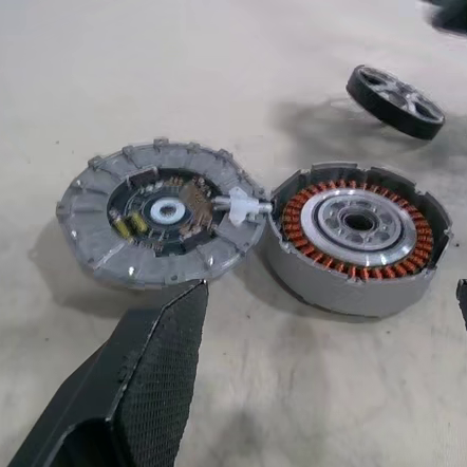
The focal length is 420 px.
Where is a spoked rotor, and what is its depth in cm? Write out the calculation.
Location: (396, 99)
Opposite edges: (350, 76), (438, 129)
Size in the image = sqrt((438 - 350)^2 + (129 - 76)^2) = 103 px
Real size: about 7.4 cm
Distance from the camera = focal length * real size / size in the image = 420 * 7.4 / 103 = 30.2 cm
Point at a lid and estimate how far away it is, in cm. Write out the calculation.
Location: (156, 215)
Opposite edges: (64, 230), (263, 193)
Size in the image = sqrt((263 - 64)^2 + (230 - 193)^2) = 202 px
Real size: about 8.5 cm
Distance from the camera = focal length * real size / size in the image = 420 * 8.5 / 202 = 17.7 cm
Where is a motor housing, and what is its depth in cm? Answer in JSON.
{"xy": [359, 234], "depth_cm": 19.7}
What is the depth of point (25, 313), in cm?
17.4
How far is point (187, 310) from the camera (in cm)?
9.2
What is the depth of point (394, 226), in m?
0.204
